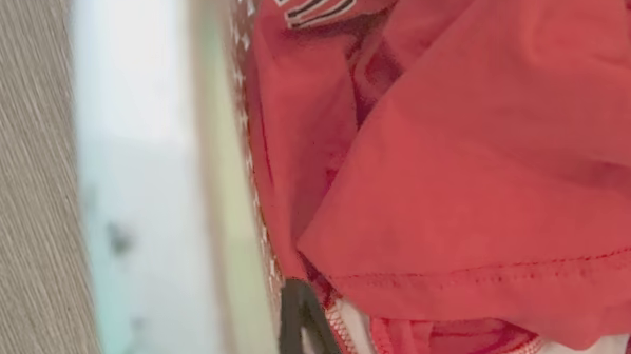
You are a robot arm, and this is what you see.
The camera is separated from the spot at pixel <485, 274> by 0.151 m.
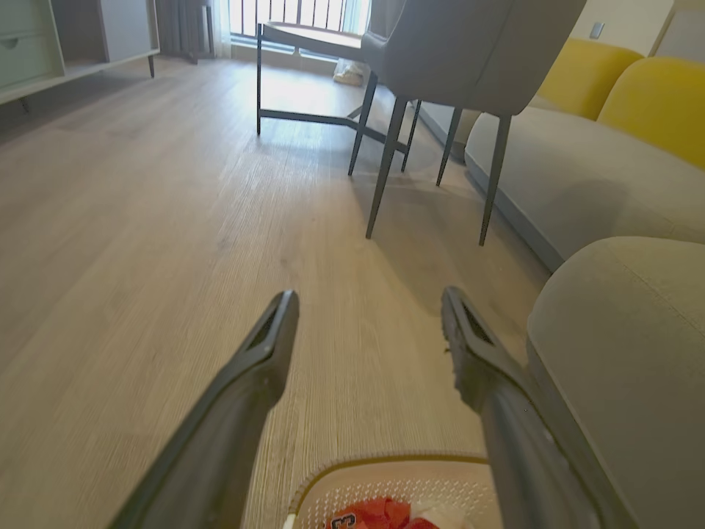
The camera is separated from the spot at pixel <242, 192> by 1.247 m.
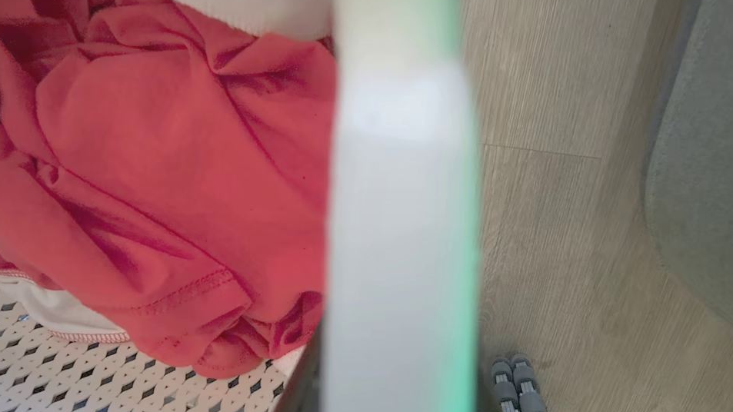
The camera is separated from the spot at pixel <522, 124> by 0.380 m.
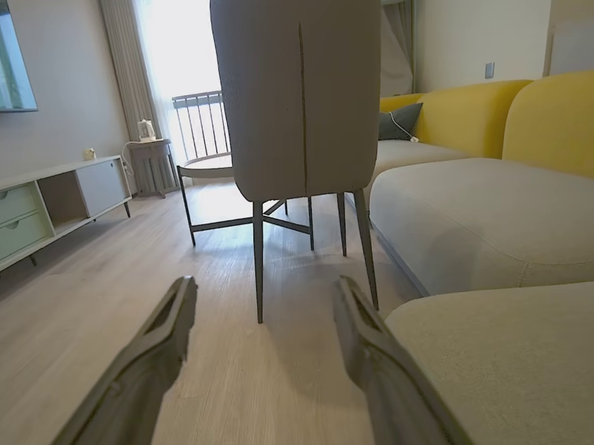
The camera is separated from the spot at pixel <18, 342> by 1.131 m.
